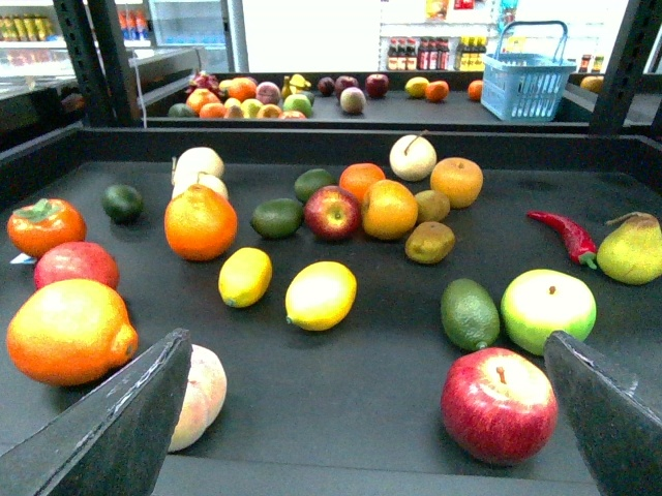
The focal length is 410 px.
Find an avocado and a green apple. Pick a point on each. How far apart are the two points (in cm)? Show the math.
Avocado: pixel (471, 313), depth ≈ 41.0 cm
Green apple: pixel (548, 305), depth ≈ 39.3 cm
Gap in the image plane ≈ 7.0 cm
Depth gap = 41.0 - 39.3 = 1.7 cm
Distance = sqrt(gap in the image plane^2 + depth gap^2) = sqrt(7.0^2 + 1.7^2) = 7.2 cm
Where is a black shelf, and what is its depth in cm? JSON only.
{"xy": [352, 412], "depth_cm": 36.7}
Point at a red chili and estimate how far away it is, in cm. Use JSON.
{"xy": [564, 236], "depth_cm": 61.6}
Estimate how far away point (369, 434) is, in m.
0.348
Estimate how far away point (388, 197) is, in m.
0.595
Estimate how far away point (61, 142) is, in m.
0.846
